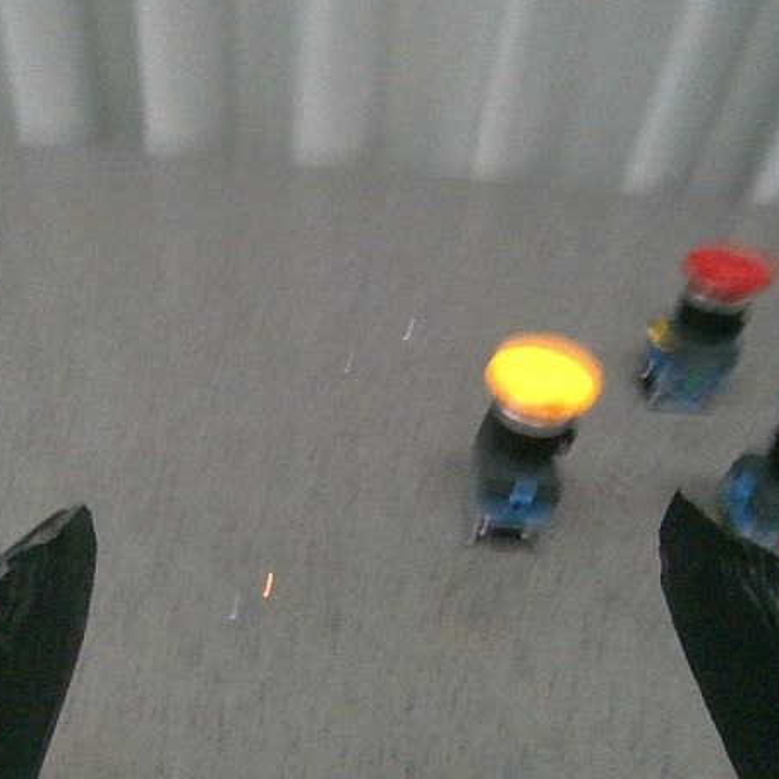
> Which way should I jog the tool to line it up with the yellow cap seen at (546, 380), left or right?
right
> Can you see if the red-capped button seen at (728, 271) is left of the fingertips? Reply YES or NO.
NO
> Tell me how much farther the gripper must advance to line up with the yellow cap seen at (546, 380). (in centimeters) Just the number.
12.3
> Would the red-capped button seen at (728, 271) remain out ahead of the end effector after it moves 30 centimetres forward? Reply YES or NO.
NO
